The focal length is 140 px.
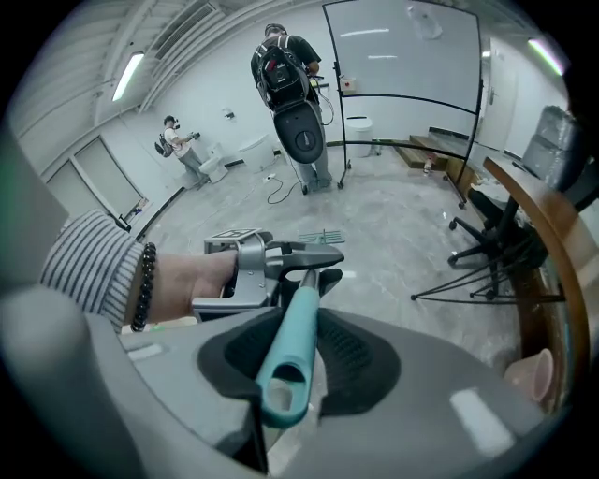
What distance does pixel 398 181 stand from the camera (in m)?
1.317

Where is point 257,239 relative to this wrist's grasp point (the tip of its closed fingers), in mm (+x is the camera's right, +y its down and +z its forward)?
(-45, -52, 61)

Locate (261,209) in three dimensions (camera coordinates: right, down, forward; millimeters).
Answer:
(-434, -329, 1529)

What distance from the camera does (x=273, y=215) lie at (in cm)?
139.7

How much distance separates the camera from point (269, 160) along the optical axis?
7.605ft

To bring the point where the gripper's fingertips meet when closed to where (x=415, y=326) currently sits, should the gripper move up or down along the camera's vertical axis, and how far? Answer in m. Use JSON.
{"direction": "down", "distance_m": 0.413}

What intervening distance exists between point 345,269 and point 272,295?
816 mm

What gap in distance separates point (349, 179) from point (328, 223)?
29.46 inches

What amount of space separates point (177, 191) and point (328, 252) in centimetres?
457.3

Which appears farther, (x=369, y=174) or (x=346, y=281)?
(x=369, y=174)

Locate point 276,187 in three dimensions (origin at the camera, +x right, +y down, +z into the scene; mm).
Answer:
(-312, -666, 1769)

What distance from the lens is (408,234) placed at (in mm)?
905

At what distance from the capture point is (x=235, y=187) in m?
2.135

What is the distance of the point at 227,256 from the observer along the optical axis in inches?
5.67

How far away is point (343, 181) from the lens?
4.982ft

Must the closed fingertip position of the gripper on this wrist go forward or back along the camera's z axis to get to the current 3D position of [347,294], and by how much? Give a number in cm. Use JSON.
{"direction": "forward", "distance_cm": 66.3}

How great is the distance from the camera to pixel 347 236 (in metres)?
1.028

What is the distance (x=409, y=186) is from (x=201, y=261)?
177.4cm

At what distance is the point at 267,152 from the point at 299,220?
1.767m

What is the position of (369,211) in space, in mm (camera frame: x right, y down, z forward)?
(590, -229, 1132)

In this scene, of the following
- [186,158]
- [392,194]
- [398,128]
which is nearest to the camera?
[392,194]

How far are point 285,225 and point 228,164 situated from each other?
9.512 ft

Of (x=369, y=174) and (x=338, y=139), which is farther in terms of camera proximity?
(x=338, y=139)

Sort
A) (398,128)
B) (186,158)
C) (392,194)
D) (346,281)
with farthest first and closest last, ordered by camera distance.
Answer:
(186,158) → (398,128) → (392,194) → (346,281)

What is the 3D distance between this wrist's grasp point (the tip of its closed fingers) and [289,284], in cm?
10.7

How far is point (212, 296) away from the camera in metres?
0.121

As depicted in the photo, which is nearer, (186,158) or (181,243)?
(181,243)
